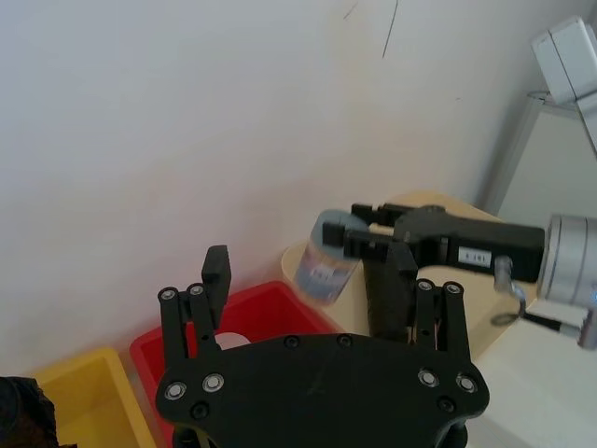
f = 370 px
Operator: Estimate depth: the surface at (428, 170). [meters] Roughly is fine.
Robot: 0.65
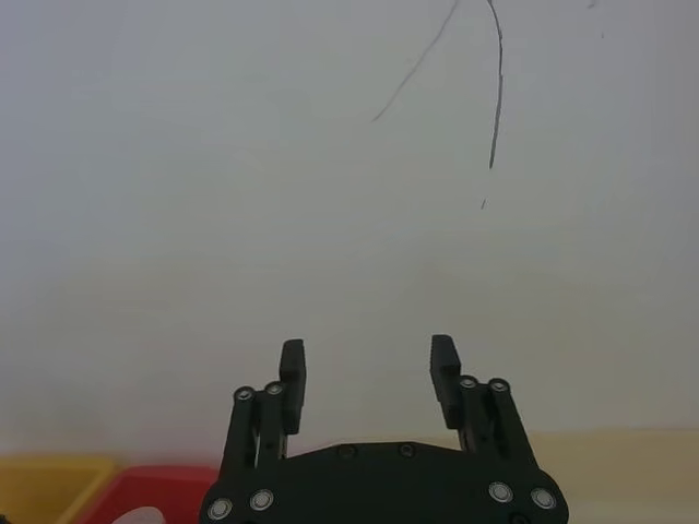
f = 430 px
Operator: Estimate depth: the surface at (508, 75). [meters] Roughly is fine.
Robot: 0.25
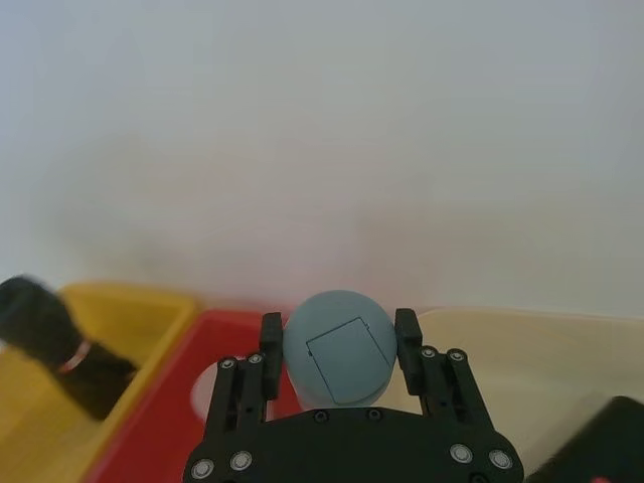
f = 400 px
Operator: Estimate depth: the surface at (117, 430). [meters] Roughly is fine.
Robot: 0.30
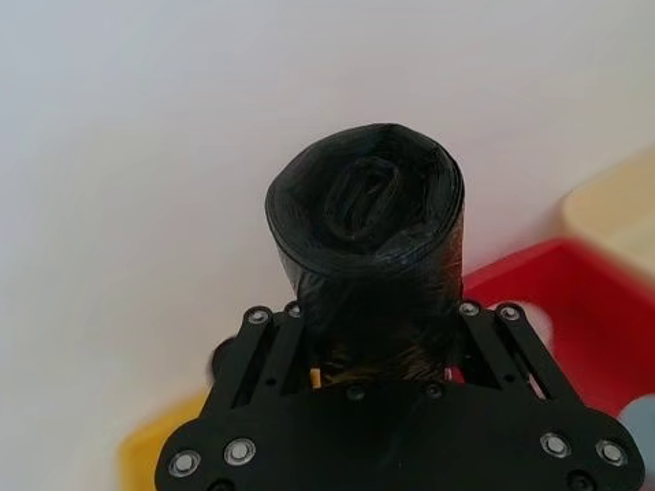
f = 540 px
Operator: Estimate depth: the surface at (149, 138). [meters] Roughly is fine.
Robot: 0.30
